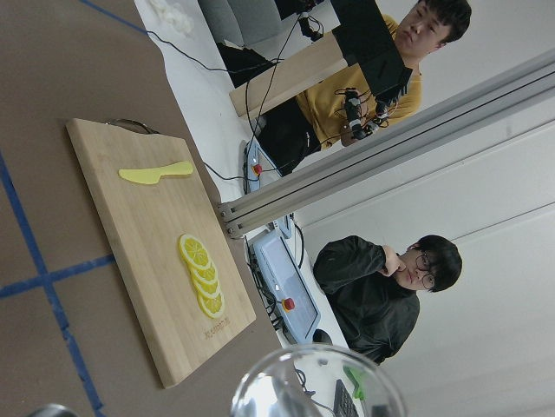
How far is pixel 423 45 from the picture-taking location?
1.385m

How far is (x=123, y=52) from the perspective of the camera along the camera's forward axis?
665mm

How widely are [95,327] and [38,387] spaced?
3.14 inches

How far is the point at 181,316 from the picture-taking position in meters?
0.497

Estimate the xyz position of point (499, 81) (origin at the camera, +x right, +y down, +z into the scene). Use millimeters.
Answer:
(314, -179, 570)

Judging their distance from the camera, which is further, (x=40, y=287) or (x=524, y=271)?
(x=524, y=271)

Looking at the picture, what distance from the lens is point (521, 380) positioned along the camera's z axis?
94.31 inches

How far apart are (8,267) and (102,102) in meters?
0.292

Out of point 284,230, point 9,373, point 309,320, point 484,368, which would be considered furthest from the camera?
point 484,368

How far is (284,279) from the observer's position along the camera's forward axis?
3.529ft

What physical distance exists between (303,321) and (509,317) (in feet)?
6.245

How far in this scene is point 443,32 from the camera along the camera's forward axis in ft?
4.389

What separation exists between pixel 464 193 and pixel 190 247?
2.202 metres

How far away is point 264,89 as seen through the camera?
134.1cm

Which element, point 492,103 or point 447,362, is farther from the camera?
point 447,362

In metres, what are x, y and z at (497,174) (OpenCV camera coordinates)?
(1.268, -0.191, 2.322)

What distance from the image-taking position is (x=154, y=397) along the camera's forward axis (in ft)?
1.417

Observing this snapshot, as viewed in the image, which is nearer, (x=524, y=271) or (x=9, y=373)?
(x=9, y=373)

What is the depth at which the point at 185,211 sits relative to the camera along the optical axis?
601 millimetres

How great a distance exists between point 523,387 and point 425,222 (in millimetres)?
1052

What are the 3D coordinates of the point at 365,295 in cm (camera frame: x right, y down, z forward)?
(32.6, 33.2, 150.5)

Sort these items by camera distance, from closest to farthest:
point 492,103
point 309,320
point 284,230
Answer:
point 492,103 < point 309,320 < point 284,230

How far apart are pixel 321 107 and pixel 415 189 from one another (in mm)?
1068
